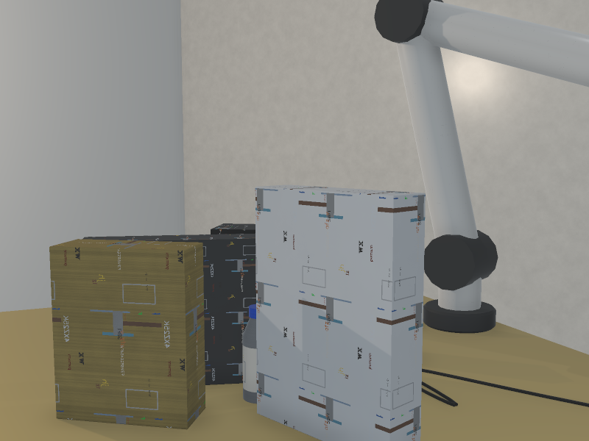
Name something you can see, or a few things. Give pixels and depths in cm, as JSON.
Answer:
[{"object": "box", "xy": [129, 331], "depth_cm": 80.4}]

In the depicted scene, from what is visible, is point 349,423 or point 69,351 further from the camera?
point 69,351

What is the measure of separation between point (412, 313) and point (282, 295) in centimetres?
16.4

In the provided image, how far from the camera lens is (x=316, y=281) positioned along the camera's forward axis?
2.487 ft

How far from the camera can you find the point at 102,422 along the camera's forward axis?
2.703 ft

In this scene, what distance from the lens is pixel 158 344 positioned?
79.8cm

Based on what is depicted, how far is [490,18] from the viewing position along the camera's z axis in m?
1.152

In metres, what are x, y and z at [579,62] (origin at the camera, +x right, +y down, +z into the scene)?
(0.440, -0.245, 1.054)

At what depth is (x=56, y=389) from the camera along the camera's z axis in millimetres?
831

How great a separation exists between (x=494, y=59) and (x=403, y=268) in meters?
0.615

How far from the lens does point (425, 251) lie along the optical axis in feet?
4.066

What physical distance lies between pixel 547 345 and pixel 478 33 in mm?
536

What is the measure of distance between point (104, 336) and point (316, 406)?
262 millimetres

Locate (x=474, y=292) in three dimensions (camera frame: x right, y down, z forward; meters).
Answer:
(0.324, 0.131, 1.230)

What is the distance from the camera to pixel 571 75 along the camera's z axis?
3.521 feet

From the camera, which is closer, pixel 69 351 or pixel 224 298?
pixel 69 351

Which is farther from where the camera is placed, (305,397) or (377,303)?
(305,397)

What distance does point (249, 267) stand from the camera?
37.06 inches
